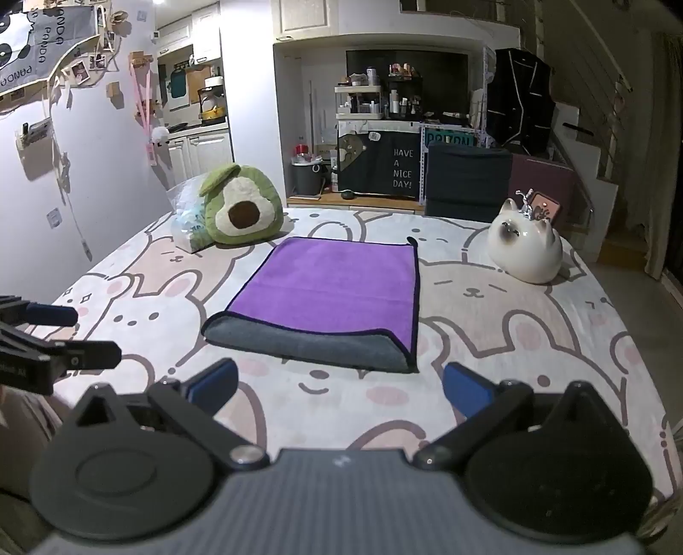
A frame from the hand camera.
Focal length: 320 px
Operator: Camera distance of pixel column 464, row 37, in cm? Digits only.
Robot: 142.3
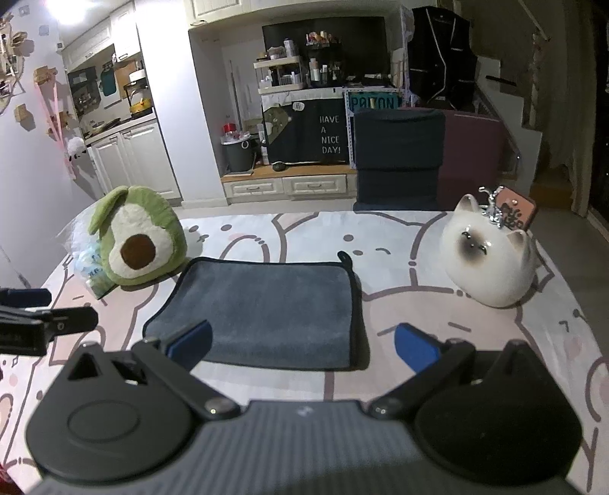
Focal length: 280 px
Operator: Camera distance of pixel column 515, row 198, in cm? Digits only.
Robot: 32.9
